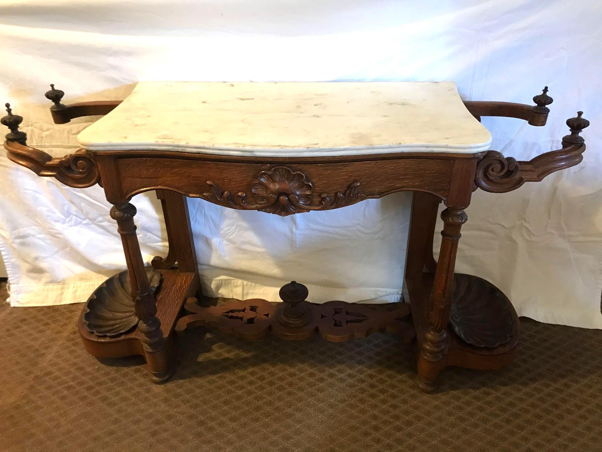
The distance from the camera to the wooden plinth base at (327, 323) is 1.94 m.
The shell-shaped wooden dish at (115, 305) is at a depth of 2.06 m.
The console table has a depth from the camera of 1.51 m.
Measured from the camera, the white marble tabletop is 1.57 m away.
